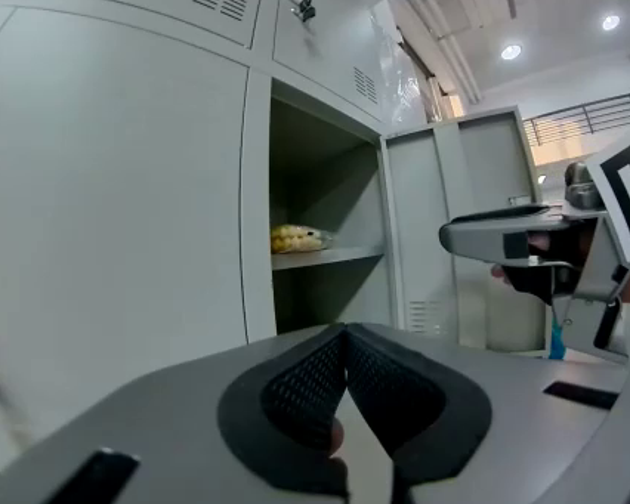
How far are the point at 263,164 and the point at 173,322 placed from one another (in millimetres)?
162

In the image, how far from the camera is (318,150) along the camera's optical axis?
0.448 meters

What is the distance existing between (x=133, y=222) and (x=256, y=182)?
0.111 metres

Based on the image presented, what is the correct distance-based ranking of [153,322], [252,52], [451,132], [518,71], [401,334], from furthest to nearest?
[518,71], [451,132], [252,52], [153,322], [401,334]

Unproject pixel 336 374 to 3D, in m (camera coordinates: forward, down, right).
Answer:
(0.101, 0.058, 0.009)

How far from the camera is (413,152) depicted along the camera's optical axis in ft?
1.146

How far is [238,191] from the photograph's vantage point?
196 millimetres

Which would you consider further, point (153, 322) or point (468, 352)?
point (153, 322)

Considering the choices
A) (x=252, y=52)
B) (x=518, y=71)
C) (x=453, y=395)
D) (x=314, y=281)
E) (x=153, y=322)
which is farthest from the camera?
(x=518, y=71)

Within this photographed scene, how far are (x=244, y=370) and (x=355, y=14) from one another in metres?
0.666

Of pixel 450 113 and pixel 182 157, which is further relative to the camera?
pixel 450 113

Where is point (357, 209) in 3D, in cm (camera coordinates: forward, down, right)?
(49.1, -9.7, 9.5)

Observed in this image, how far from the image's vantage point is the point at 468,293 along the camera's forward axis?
1.022ft

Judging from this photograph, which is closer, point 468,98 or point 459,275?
point 459,275

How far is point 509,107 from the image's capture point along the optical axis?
23.6cm

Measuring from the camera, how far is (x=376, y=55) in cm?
38.8

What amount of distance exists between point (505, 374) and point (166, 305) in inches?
7.86

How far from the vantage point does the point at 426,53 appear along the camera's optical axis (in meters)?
3.299

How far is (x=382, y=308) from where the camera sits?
1.498 feet

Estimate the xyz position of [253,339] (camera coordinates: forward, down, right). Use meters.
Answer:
(0.204, 0.081, -0.057)

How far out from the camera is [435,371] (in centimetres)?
6.3

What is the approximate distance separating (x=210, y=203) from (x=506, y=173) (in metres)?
0.411
